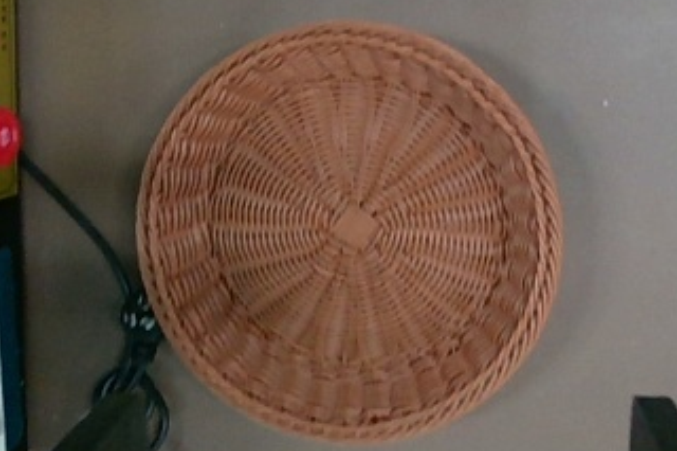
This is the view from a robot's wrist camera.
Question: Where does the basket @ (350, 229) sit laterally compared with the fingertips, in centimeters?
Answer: It's 6.3 cm left.

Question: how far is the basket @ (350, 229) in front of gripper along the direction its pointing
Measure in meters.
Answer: Estimated 0.427 m.

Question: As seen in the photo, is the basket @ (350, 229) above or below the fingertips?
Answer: In the photo, the basket @ (350, 229) is above the fingertips.

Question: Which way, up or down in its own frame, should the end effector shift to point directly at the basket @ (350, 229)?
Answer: Shift down.

